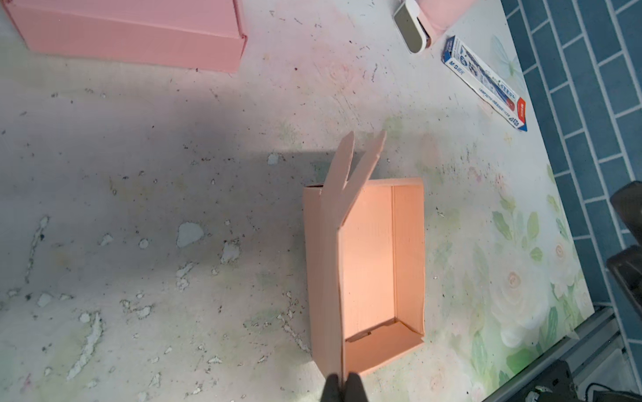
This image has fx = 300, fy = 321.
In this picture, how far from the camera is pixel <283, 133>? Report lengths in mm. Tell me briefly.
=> The camera is separated from pixel <283, 133> by 316 mm.
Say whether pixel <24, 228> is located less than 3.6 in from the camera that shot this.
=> No
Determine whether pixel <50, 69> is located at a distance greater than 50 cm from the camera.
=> No
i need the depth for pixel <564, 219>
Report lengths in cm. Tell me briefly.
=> The range from the camera to pixel <564, 219> is 52.8 cm.
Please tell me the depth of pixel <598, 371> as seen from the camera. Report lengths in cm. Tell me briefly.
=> The depth of pixel <598, 371> is 46.2 cm.
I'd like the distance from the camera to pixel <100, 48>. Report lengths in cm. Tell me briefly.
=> Along the camera's viewing axis, pixel <100, 48> is 25.0 cm out.
